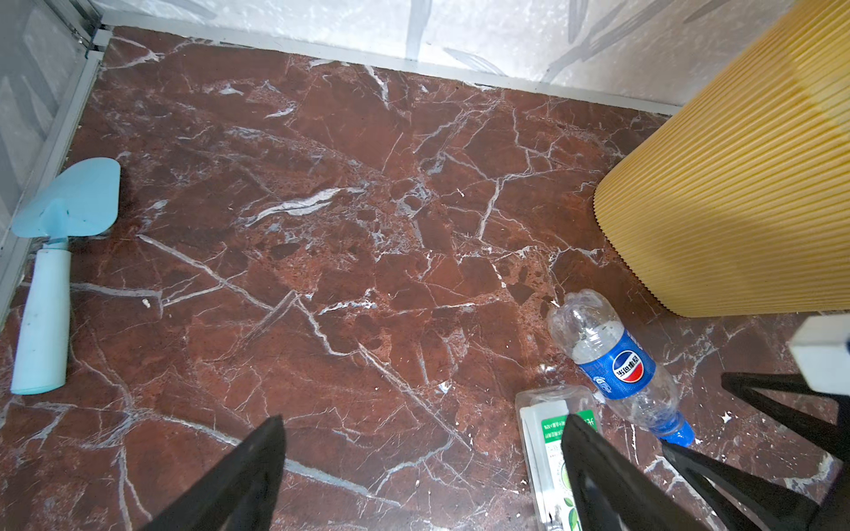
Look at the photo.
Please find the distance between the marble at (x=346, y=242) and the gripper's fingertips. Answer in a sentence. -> The marble at (x=346, y=242) is 24.4cm away.
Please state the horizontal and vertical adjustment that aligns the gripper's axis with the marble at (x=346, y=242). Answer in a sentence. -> Shift 7.7cm to the left and 3.3cm down.
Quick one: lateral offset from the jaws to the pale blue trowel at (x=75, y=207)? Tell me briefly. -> 29.4cm to the left or so.
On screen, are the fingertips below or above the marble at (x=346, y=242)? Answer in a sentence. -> The fingertips appear below the marble at (x=346, y=242) in the image.
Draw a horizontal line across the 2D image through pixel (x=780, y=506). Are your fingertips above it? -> Yes.
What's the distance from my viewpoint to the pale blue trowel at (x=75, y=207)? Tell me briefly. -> 25.4cm from the camera.
